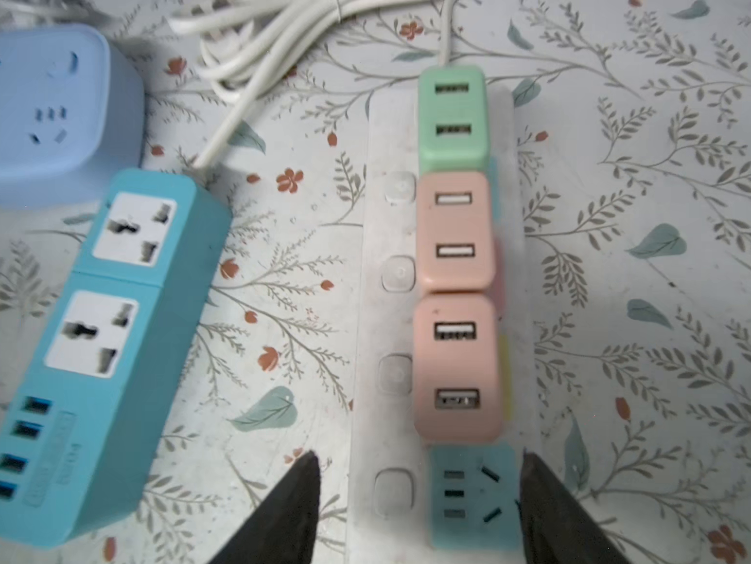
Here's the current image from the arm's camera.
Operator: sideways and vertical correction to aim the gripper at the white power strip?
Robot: Left by 1.0 centimeters, down by 5.2 centimeters
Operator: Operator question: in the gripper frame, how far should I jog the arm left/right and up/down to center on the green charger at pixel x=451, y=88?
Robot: Right by 1.4 centimeters, up by 9.4 centimeters
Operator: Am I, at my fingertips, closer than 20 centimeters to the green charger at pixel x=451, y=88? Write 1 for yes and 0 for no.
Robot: 1
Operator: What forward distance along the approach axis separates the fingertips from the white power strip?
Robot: Approx. 0.7 centimeters
